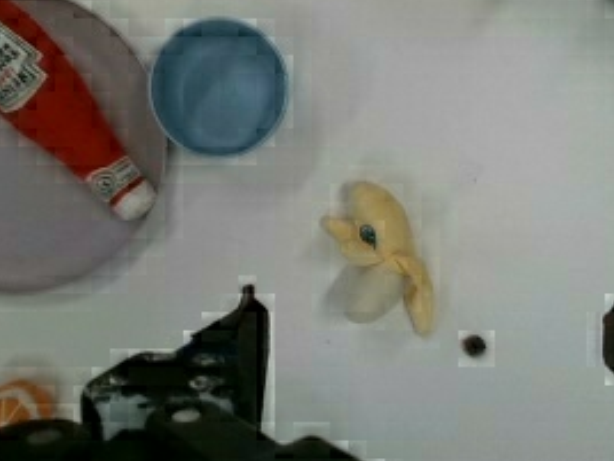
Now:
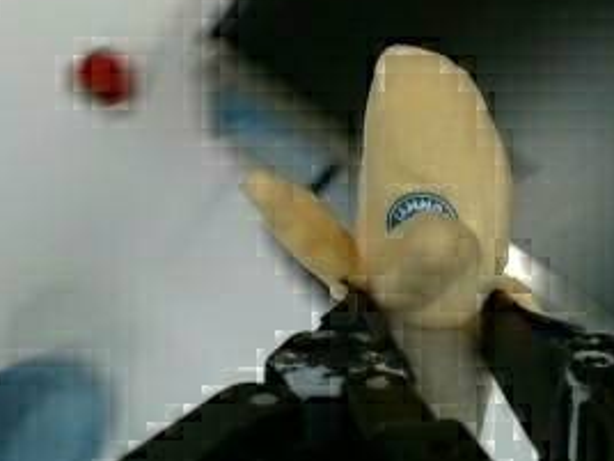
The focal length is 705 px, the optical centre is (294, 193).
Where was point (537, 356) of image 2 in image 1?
on the gripper
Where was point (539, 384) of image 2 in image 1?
on the gripper
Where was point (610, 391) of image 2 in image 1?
on the gripper
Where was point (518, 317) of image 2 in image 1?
on the gripper
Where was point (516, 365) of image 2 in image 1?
on the gripper
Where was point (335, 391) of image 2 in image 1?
on the gripper
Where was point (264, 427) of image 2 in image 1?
on the gripper
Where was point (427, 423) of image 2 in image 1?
on the gripper
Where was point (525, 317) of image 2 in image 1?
on the gripper
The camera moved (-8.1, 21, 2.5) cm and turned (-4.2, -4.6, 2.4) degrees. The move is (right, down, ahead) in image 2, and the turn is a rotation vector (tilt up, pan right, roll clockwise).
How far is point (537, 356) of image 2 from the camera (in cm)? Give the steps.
Same point in image 1: it moves with the camera, so can't triangulate
Estimated depth ≈ 14.4 cm
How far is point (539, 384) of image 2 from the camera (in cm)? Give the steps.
Same point in image 1: it moves with the camera, so can't triangulate
Estimated depth ≈ 14.4 cm
